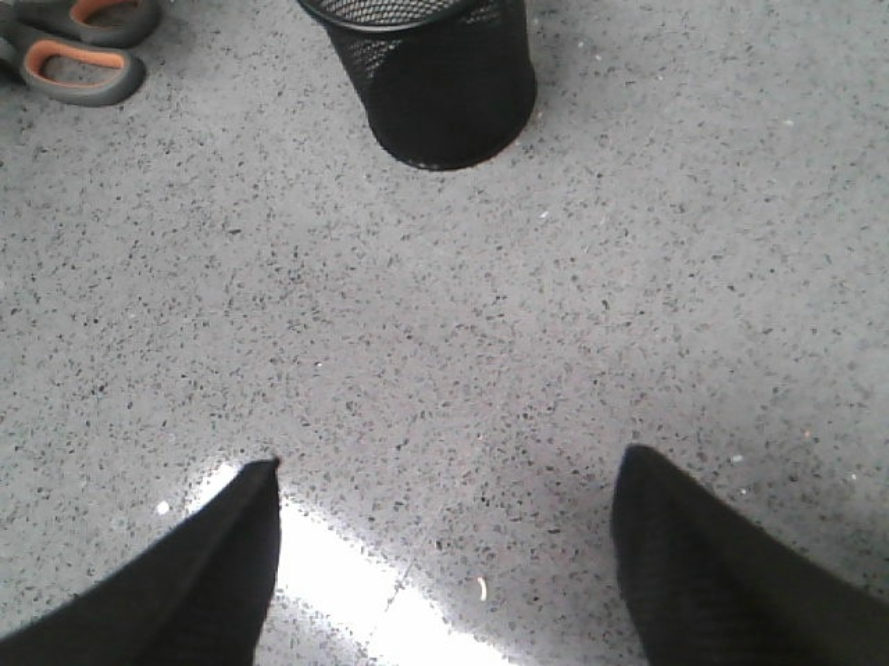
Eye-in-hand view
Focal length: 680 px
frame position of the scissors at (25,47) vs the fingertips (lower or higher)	Higher.
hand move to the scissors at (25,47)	Left 232 millimetres, then up 78 millimetres, then forward 314 millimetres.
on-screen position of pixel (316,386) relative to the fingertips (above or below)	Above.
